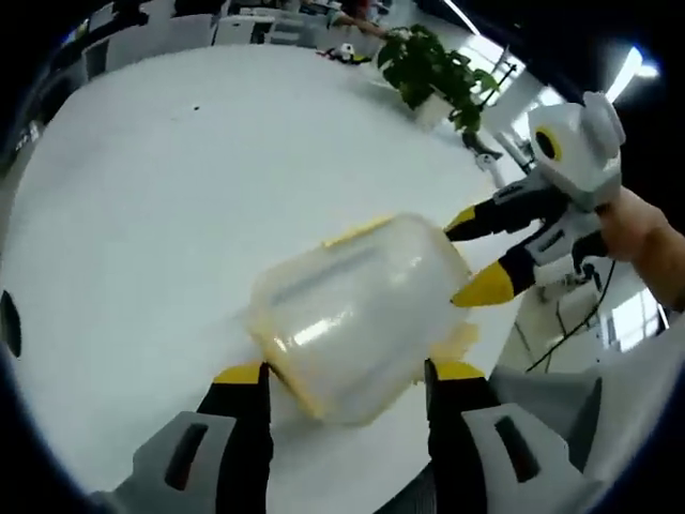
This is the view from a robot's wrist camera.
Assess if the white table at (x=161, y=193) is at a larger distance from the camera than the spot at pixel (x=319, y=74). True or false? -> False
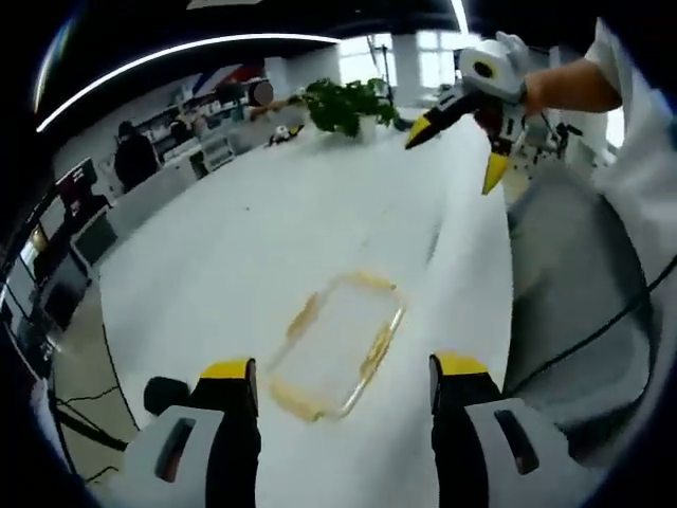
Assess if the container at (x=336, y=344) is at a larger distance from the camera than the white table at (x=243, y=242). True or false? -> False
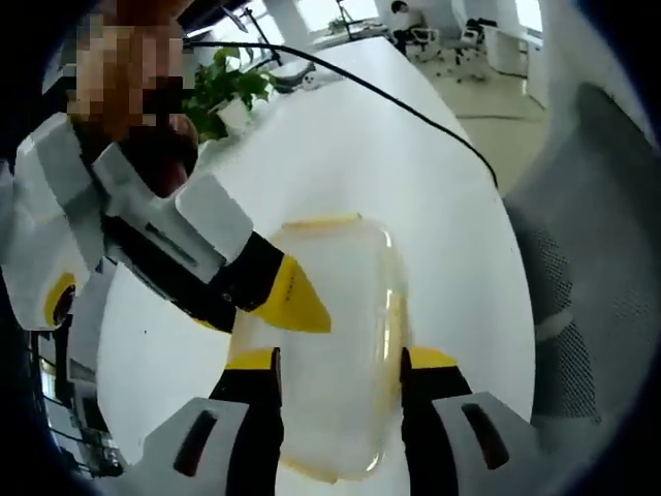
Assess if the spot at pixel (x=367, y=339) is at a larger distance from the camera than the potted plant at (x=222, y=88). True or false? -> False
